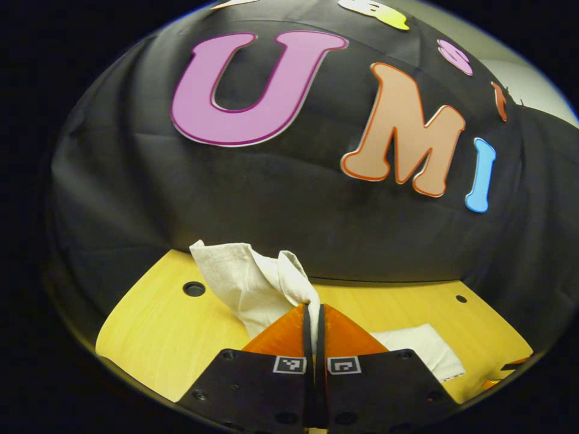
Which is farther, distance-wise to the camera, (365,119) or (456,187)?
(456,187)

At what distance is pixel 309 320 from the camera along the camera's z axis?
10.7cm

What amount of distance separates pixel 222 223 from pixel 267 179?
14.4cm

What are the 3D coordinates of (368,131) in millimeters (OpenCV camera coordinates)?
(140, -183, 306)

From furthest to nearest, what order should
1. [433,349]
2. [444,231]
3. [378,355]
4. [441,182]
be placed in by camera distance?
[444,231], [441,182], [433,349], [378,355]

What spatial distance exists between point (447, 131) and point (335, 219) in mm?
390

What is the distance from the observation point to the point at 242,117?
28.8 centimetres

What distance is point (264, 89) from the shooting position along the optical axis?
261mm

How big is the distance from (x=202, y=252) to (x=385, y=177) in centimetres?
35.7

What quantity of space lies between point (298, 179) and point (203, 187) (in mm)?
189

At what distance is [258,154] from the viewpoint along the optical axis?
0.328 m

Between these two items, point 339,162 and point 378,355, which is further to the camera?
point 339,162

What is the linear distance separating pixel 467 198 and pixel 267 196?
0.566 metres

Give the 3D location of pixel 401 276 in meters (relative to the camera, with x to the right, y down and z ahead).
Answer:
(0.338, 0.212, 0.494)

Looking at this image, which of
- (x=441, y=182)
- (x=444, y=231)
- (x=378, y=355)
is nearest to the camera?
(x=378, y=355)

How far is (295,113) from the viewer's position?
11.15 inches

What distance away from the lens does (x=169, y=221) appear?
39.0 centimetres

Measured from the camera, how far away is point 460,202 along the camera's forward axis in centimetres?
40.0

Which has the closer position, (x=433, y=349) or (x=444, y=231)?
(x=433, y=349)

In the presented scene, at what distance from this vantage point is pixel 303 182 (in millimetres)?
358

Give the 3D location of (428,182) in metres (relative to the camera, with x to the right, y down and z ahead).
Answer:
(0.327, -0.098, 0.367)

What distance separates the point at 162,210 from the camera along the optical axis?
0.374 m

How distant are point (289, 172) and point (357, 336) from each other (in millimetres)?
315
